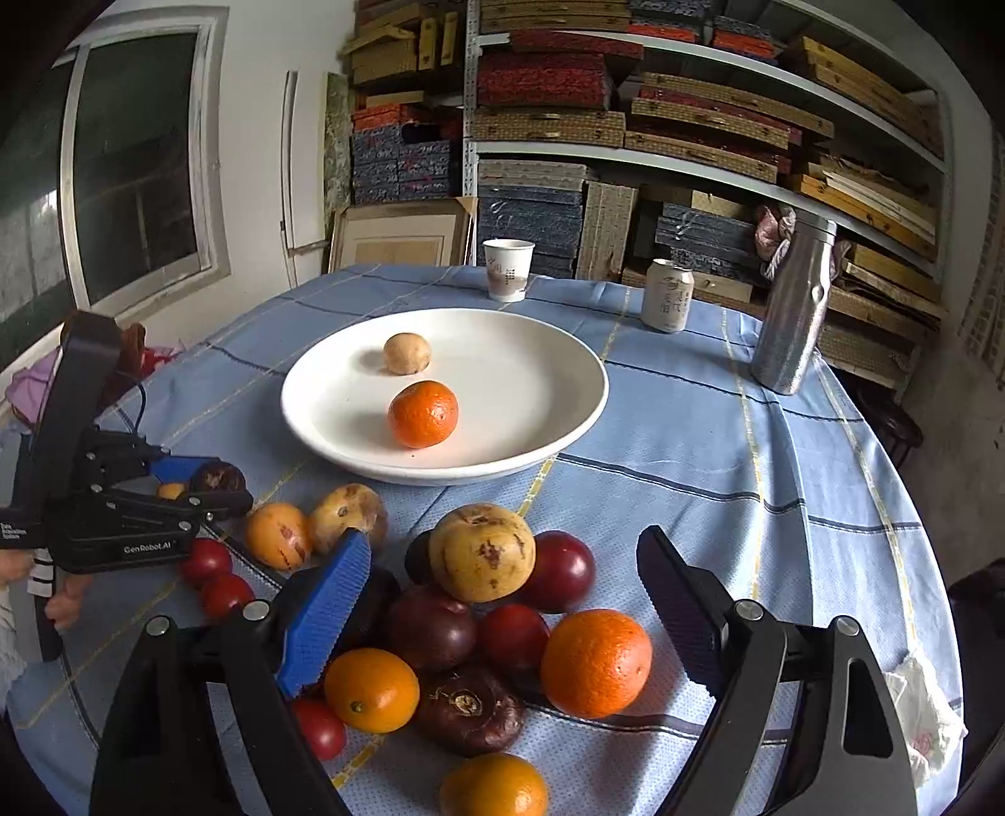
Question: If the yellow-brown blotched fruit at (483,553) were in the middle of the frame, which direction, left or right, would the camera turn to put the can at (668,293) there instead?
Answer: Right

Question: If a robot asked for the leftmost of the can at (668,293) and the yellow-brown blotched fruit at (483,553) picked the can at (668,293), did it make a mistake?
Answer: Yes

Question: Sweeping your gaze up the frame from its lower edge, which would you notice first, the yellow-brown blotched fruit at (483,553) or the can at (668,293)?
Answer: The yellow-brown blotched fruit

